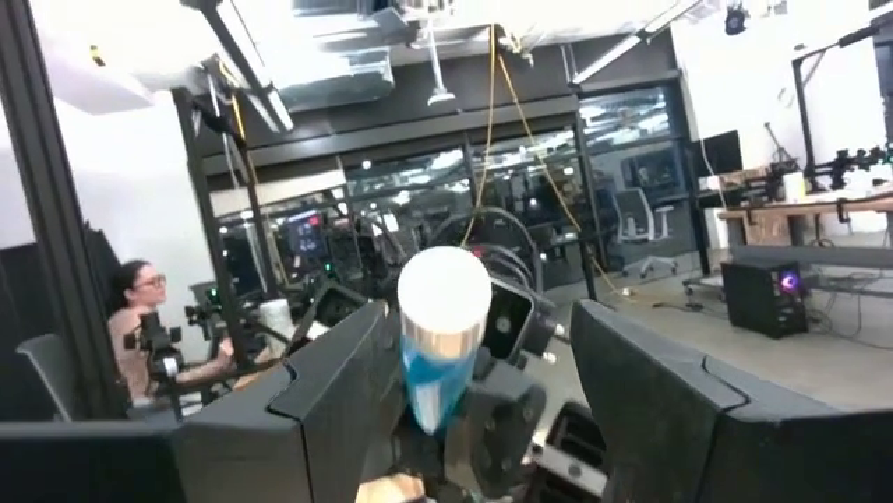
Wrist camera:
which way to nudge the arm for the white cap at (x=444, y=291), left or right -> From what I can see, left.
